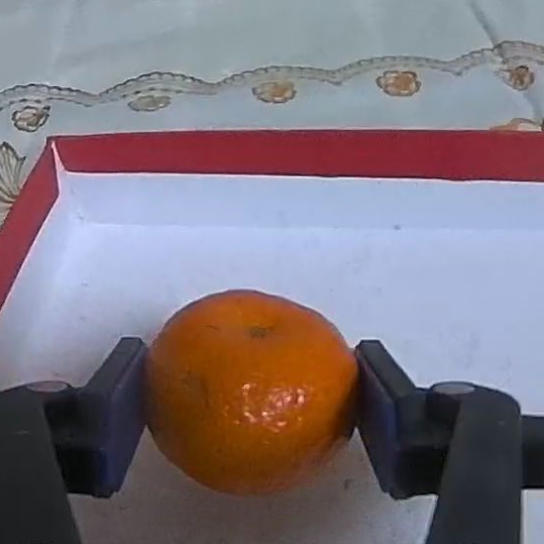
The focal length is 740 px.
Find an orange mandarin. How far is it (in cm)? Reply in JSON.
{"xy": [250, 390], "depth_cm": 12.3}
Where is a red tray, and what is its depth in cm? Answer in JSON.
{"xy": [473, 152], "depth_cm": 21.8}
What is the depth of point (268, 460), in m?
0.122
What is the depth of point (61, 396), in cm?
10.5
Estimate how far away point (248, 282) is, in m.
0.217
